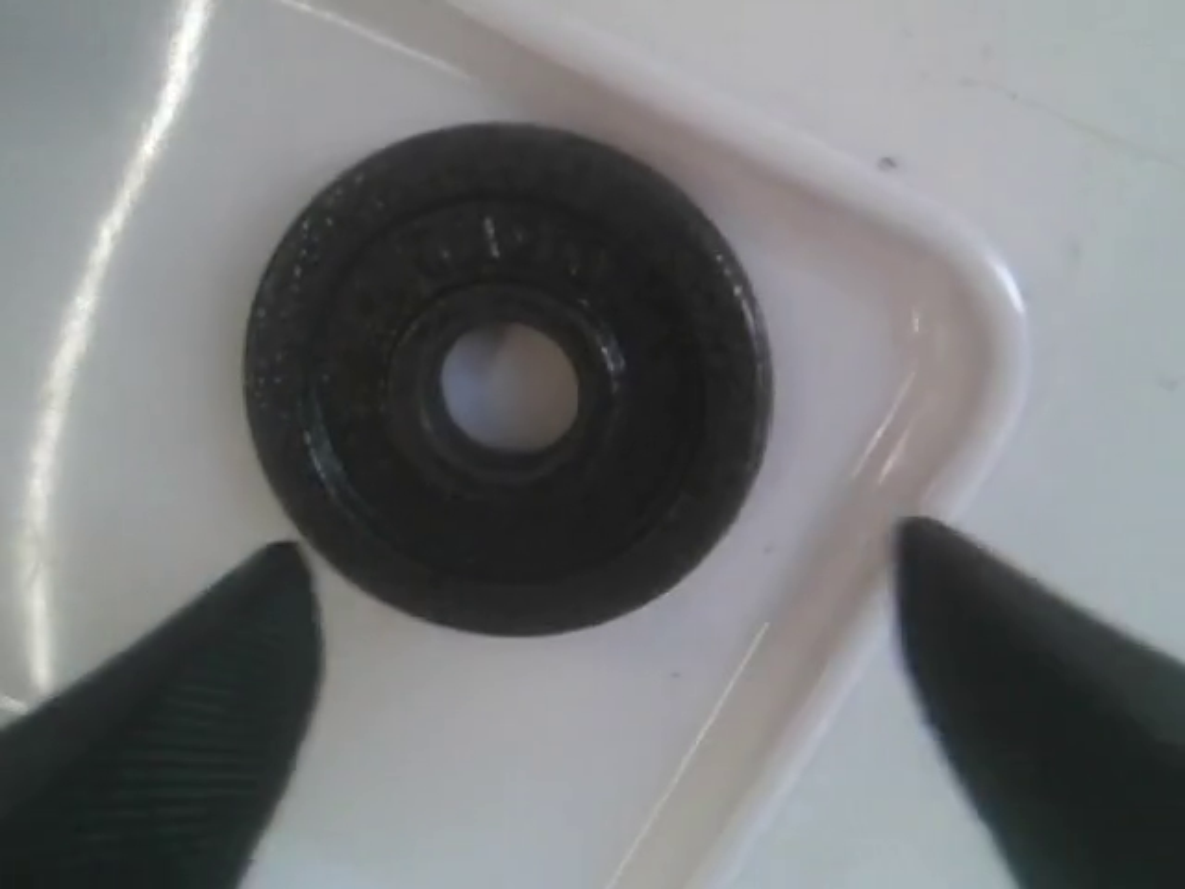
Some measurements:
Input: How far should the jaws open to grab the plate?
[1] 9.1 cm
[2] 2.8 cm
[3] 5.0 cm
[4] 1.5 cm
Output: [1]
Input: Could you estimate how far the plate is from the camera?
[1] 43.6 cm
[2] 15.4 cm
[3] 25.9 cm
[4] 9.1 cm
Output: [2]
